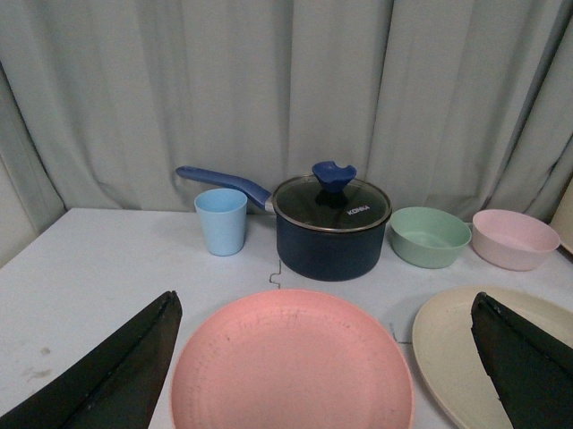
the blue cup at (229, 228) width (real) (mm) = 66
foreground pick, the blue cup at (229, 228) vs the pink plate at (285, 357) = pink plate
